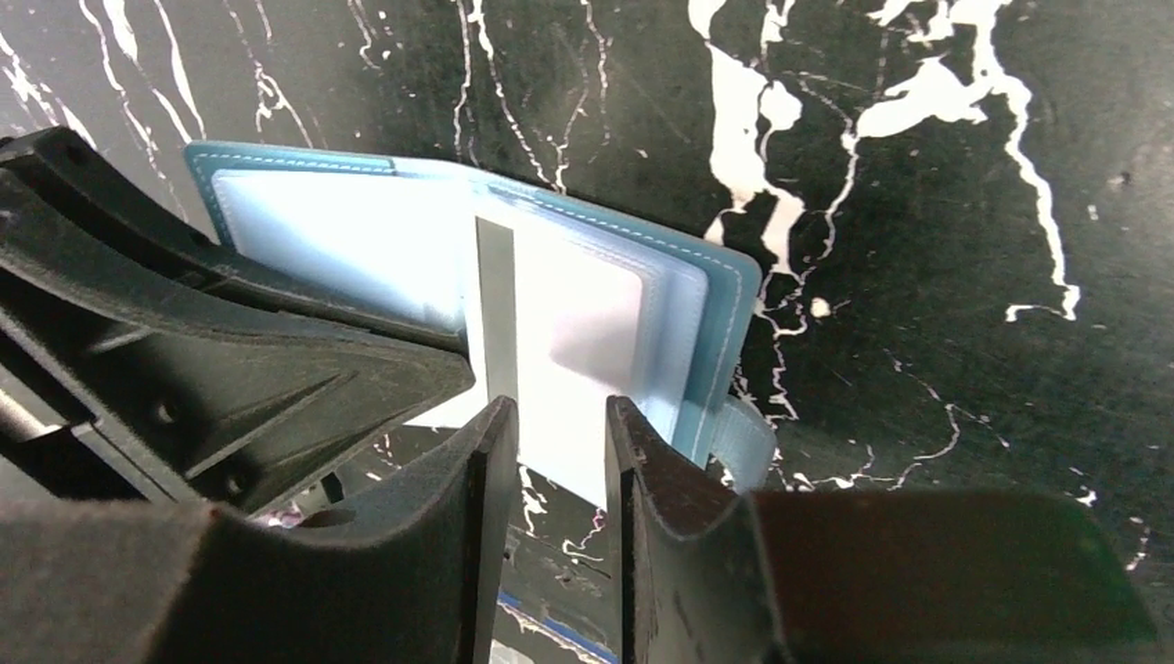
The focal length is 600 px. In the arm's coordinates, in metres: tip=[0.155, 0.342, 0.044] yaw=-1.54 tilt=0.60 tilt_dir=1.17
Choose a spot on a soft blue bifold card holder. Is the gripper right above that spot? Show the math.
Soft blue bifold card holder: at (625, 293)
Where the gripper would land: (597, 366)
Gap right in the image ≈ 0.007 m
Gap up in the image ≈ 0.025 m
Image right, in the arm's axes = (cos(yaw), sin(yaw)) = (cos(-1.54), sin(-1.54)) = (0.031, -1.000)
Image up, in the arm's axes = (-sin(yaw), cos(yaw)) = (1.000, 0.031)
Move = gap right · image right + gap up · image up = 0.007 · (0.031, -1.000) + 0.025 · (1.000, 0.031) = (0.025, -0.006) m
Target = tip + move = (0.155, 0.342) + (0.025, -0.006) = (0.180, 0.336) m
Length of the move = √(0.025² + (-0.006)²) = 0.026 m
Lined up (within 0.02 m)? 0.026 ≥ 0.02, so no
